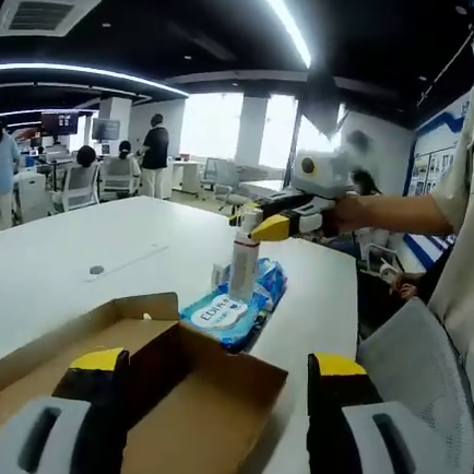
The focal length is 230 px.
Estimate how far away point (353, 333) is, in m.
0.411
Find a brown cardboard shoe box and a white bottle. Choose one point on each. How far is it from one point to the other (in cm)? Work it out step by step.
Brown cardboard shoe box: pixel (202, 400), depth ~ 26.2 cm
White bottle: pixel (246, 249), depth ~ 26.4 cm
Difference across the image ~ 21.1 cm
Depth difference = 26.4 - 26.2 = 0.2 cm
Total distance = sqrt(difference across the image**2 + depth difference**2) = sqrt(21.1**2 + 0.2**2) = 21.1 cm
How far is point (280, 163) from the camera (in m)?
4.217
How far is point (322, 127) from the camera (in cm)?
94.6
